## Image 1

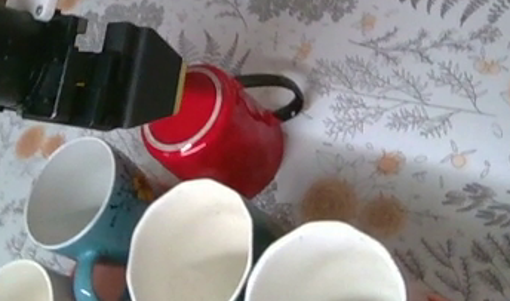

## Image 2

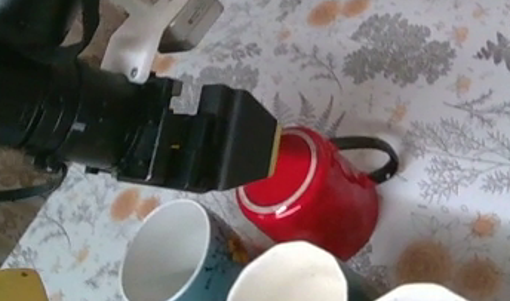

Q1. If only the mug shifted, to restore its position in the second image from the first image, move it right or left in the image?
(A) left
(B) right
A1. B

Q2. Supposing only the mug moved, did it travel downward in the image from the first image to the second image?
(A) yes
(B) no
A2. A

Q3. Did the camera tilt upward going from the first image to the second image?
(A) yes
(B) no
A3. A

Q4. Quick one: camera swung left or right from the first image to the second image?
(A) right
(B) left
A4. B

